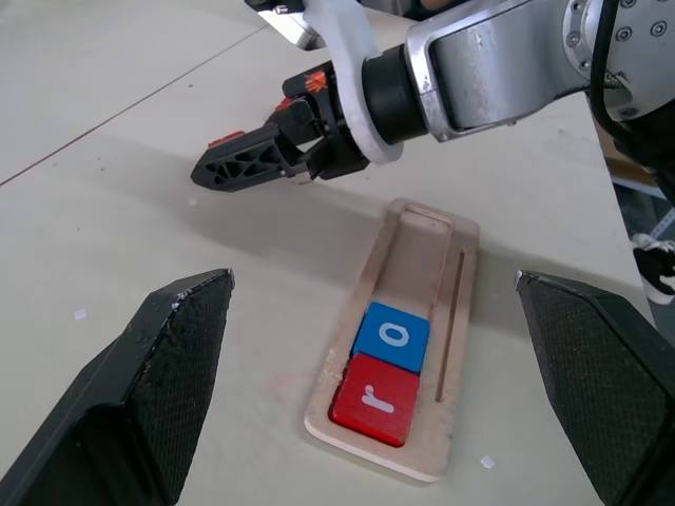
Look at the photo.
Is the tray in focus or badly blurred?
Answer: In focus
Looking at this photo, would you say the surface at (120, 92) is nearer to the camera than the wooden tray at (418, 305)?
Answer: Nope.
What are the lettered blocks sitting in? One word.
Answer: Tray
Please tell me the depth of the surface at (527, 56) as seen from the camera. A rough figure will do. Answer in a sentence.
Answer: That's 17 centimeters.
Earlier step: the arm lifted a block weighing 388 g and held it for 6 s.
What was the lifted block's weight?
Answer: 388 g
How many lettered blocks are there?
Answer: There are two lettered blocks.
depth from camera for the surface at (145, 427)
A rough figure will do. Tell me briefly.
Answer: About 6 centimeters from the camera.
